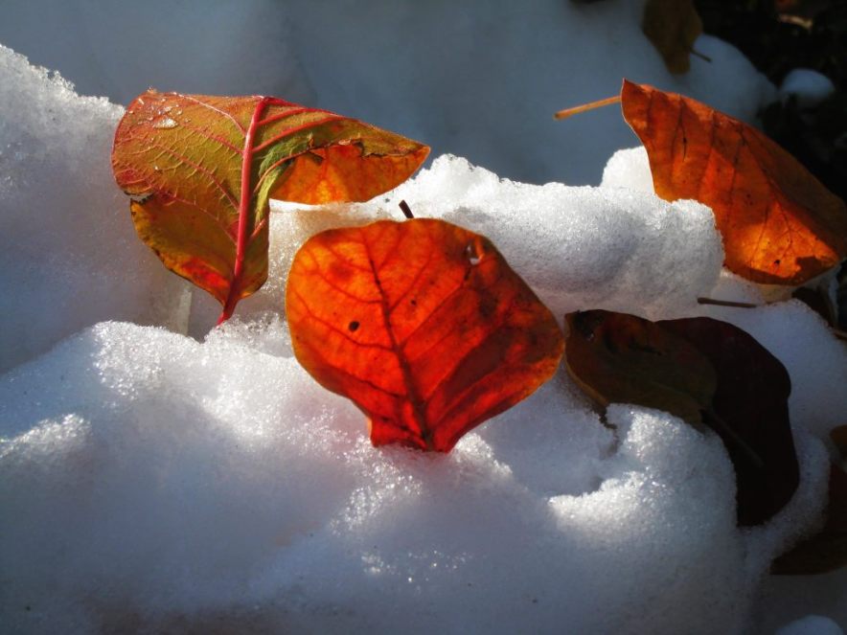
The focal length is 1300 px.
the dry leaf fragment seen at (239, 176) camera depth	27 cm.
